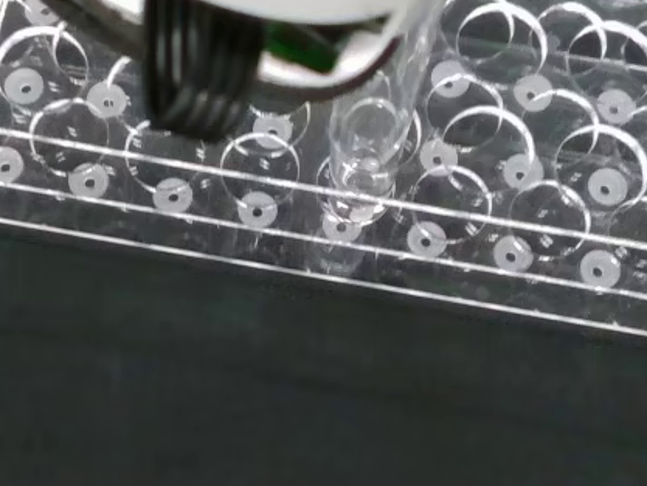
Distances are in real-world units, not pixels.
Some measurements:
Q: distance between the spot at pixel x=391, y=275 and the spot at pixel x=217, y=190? 5.4 centimetres
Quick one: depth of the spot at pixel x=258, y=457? 24.5 centimetres
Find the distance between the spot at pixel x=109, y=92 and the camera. 26.8 centimetres
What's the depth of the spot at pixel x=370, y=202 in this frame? 26.7 centimetres
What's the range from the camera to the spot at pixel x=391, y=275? 26.3 centimetres
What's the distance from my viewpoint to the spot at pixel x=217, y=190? 26.4 centimetres
